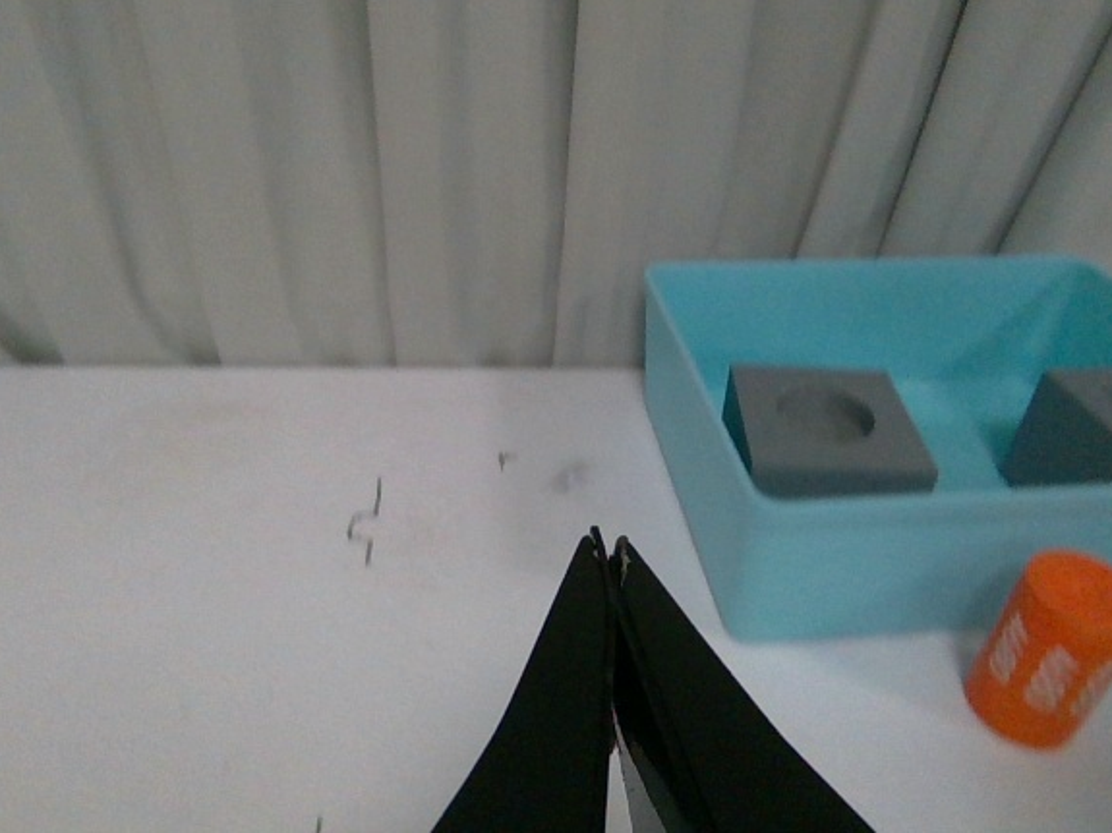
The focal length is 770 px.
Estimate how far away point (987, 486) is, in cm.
48.7
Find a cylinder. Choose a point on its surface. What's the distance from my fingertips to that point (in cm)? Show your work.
Where the fingertips would meet: pixel (587, 543), depth ≈ 10.2 cm
Cylinder: pixel (1053, 650), depth ≈ 31.1 cm
Ahead = object depth − fingertip depth = 31.1 − 10.2 = 20.9 cm
Right of the fingertips ≈ 20.8 cm
Down from the fingertips ≈ 8.9 cm
Distance = √(ahead² + right² + down²) = √(20.9² + 20.8² + 8.9²) = 30.8 cm
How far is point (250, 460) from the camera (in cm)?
50.6
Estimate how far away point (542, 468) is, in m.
0.500
